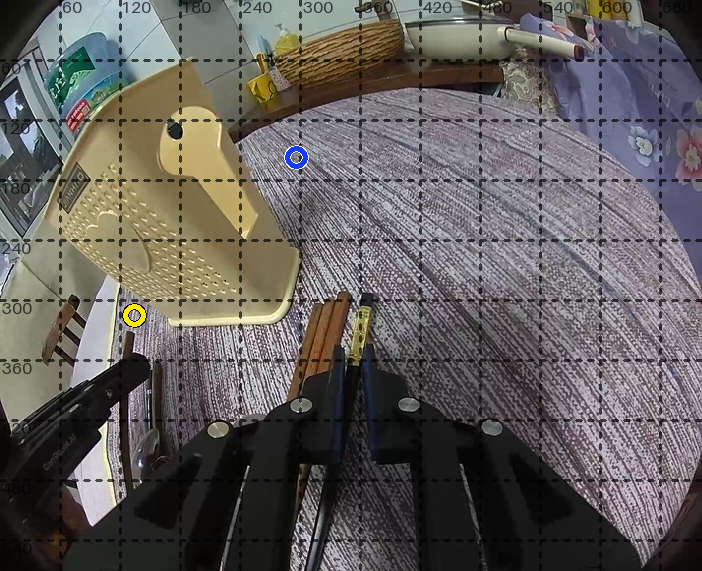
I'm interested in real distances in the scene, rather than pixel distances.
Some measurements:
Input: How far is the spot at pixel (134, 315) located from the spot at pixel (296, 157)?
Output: Around 27.6 cm
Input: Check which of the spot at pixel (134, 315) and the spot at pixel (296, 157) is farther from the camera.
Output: The spot at pixel (296, 157)
